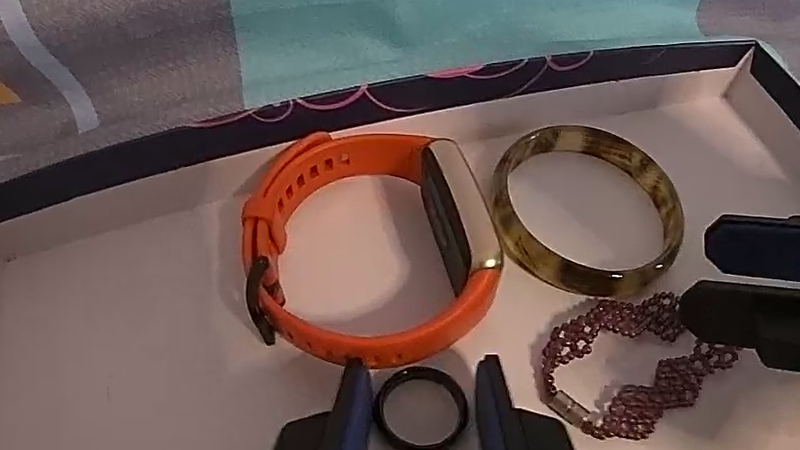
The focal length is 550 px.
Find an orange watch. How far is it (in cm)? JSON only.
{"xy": [317, 160], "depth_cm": 15.1}
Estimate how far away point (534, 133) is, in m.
0.17
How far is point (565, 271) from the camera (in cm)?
14.5
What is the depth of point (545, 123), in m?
0.18
